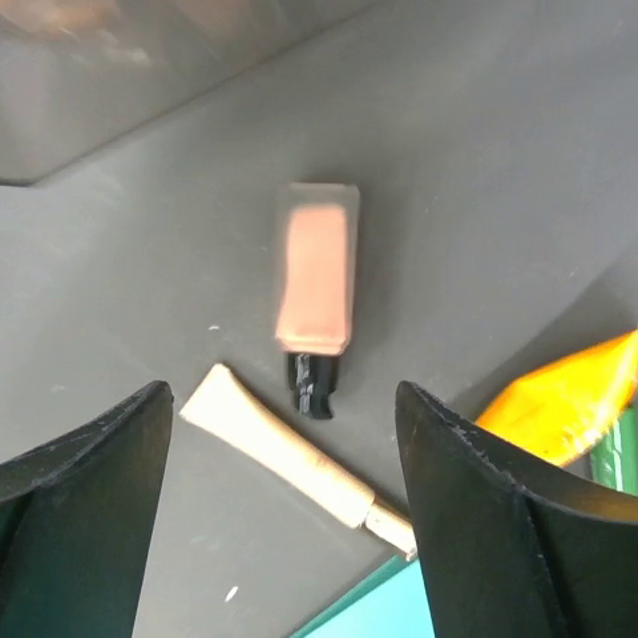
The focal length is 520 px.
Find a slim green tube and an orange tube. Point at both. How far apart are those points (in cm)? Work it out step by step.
Slim green tube: pixel (620, 457), depth ≈ 21.5 cm
Orange tube: pixel (573, 386), depth ≈ 20.5 cm
Difference in the image plane ≈ 4.0 cm
Depth difference = 21.5 − 20.5 = 1.0 cm
Straight-line distance = √(difference in the image plane² + depth difference²) = √(4.0² + 1.0²) = 4.1 cm
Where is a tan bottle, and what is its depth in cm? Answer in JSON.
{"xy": [317, 267], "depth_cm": 20.6}
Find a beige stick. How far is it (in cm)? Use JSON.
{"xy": [294, 463], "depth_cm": 23.9}
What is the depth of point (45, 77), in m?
0.24
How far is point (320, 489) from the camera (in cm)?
23.7
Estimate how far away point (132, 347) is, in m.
0.26
